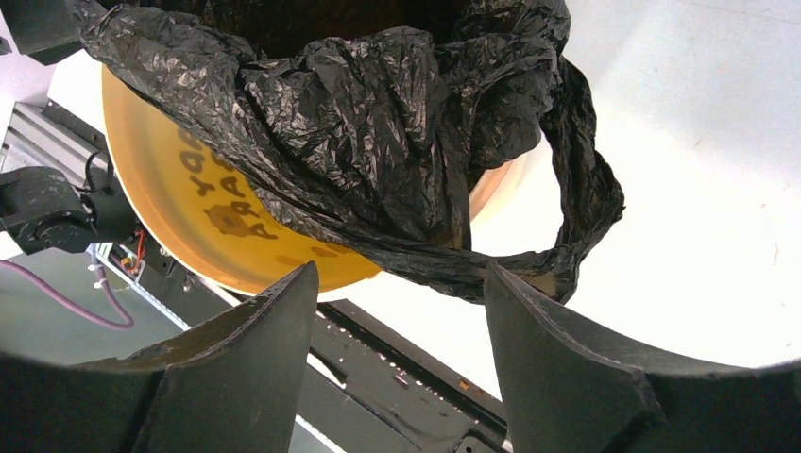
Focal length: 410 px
Query: Which direction and how far sideways to align the fingertips with the trash bag located at (357,125)? Give it in cm.
Result: left: 1.4 cm
Query: what's the forward distance to the trash bag located at (357,125) from the fingertips along the tool axis
(A) 1.8 cm
(B) 0.5 cm
(C) 3.4 cm
(D) 1.0 cm
Result: C
